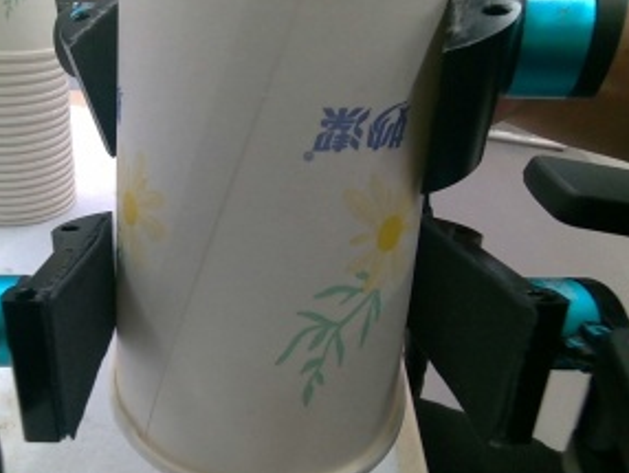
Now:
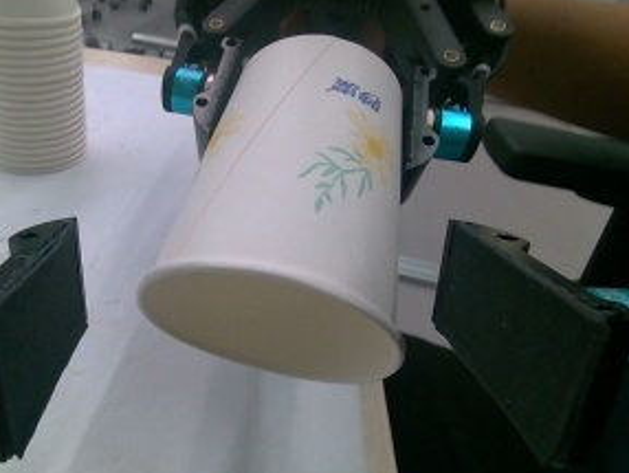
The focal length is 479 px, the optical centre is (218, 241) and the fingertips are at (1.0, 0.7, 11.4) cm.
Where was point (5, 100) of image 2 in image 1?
out of view
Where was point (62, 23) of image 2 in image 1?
[38, 56]
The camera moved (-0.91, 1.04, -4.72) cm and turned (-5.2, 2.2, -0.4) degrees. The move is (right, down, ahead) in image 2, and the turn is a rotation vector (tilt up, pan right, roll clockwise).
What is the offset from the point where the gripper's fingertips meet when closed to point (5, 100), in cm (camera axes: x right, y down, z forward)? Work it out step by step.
In image 1: out of view, so can't triangulate
Estimated depth ≈ 29.7 cm
Right of the camera ≈ -13.3 cm
Down from the camera ≈ -8.9 cm
From the fingertips = (right, down, depth) - fingertips = (-13.3, -8.9, 29.7) - (1.0, 0.7, 11.4) = (-14.3, -9.6, 18.3) cm
Would closing now pinch that exact spot? no
